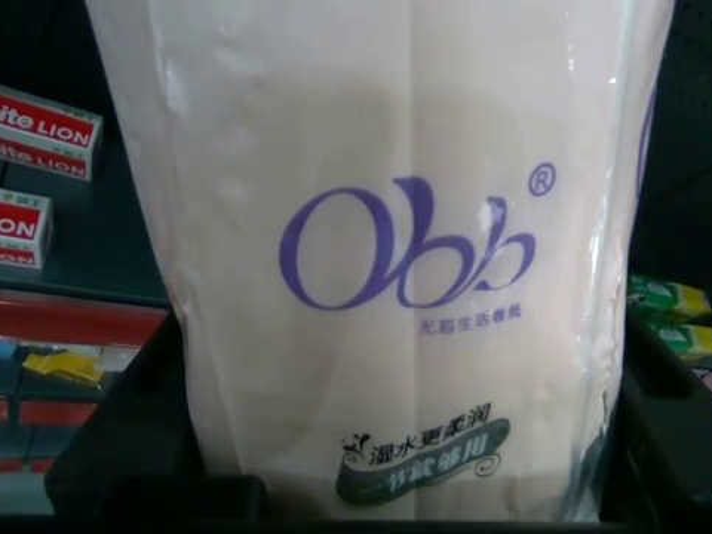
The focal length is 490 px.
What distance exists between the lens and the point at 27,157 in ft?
1.165

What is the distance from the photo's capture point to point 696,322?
697mm

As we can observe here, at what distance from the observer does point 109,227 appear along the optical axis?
1.238 feet

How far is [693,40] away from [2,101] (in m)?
0.708

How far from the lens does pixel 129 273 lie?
37.1 centimetres

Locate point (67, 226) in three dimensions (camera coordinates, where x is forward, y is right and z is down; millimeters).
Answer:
(362, -215, -30)

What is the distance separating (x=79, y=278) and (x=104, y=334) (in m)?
0.045

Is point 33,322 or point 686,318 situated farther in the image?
point 686,318

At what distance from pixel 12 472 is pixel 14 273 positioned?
892 mm

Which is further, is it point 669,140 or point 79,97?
point 669,140

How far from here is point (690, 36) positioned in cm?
57.6

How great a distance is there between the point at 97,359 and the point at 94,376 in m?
0.034

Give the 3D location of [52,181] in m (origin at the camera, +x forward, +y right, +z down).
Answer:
(0.369, -0.231, -0.065)

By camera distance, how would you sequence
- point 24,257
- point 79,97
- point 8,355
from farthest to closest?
point 8,355
point 79,97
point 24,257

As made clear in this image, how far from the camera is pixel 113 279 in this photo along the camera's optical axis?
363 millimetres

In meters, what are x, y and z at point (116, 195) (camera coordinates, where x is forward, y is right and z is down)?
(0.390, -0.192, -0.057)

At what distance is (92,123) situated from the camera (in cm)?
35.9

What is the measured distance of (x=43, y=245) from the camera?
0.325 m

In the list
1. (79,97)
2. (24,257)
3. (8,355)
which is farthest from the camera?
(8,355)

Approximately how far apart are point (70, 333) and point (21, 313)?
34 millimetres

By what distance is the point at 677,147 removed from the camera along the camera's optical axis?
747 mm

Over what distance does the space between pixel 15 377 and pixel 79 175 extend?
17.22 inches
